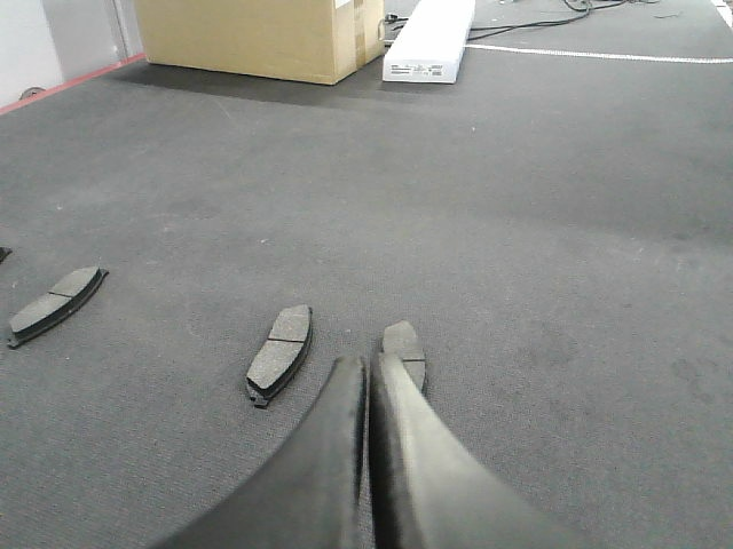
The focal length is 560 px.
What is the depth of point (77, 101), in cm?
105.3
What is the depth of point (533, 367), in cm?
45.7
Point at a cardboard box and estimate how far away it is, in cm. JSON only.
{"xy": [306, 40], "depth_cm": 105.3}
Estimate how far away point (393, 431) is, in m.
0.087
